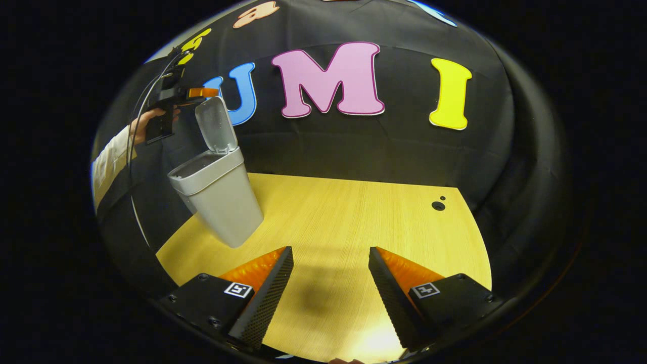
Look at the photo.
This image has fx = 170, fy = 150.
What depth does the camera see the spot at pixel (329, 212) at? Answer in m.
0.575
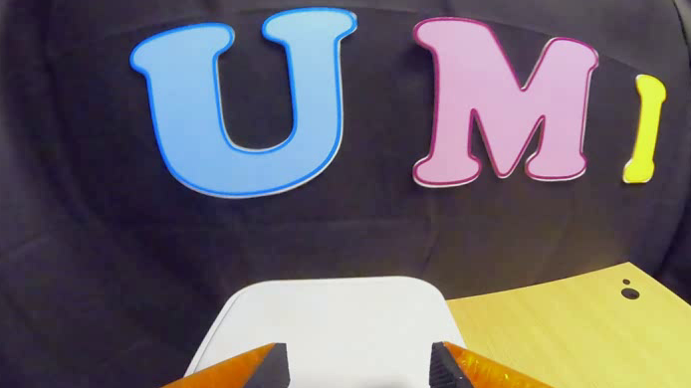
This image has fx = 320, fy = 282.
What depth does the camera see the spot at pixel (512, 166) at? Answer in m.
0.505
